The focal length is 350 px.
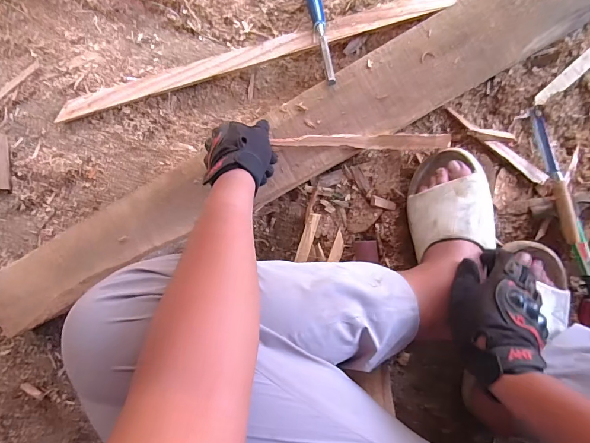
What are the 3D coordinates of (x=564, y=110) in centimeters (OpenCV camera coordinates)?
(42.5, -17.5, 58.2)

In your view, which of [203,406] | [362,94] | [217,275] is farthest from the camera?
[362,94]

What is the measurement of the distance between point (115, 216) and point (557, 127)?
2.404 ft

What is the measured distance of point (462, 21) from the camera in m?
0.54

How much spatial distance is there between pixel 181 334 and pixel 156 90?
1.656 ft

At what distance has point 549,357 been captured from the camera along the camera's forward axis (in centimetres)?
48.4

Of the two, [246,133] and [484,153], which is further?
[484,153]

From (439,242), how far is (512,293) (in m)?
0.12

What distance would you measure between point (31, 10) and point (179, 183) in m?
0.47

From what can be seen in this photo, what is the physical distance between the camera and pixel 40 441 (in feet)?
2.11

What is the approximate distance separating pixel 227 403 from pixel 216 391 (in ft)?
0.04

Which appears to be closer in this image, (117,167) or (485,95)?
(485,95)

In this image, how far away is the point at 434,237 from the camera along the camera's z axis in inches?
19.71

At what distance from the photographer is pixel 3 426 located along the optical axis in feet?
2.11

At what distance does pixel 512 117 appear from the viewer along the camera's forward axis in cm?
58.5

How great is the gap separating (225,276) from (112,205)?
1.143 ft

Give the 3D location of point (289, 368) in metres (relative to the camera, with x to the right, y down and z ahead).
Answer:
(-0.007, 0.155, 0.368)

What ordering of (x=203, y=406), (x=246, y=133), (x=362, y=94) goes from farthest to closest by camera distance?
1. (x=362, y=94)
2. (x=246, y=133)
3. (x=203, y=406)

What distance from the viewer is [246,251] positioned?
0.37 m

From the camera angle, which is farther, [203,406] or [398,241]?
[398,241]

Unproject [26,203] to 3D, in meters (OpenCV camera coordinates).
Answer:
(-0.505, -0.032, 0.639)

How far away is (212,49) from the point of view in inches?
25.64

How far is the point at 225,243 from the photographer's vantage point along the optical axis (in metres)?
0.35
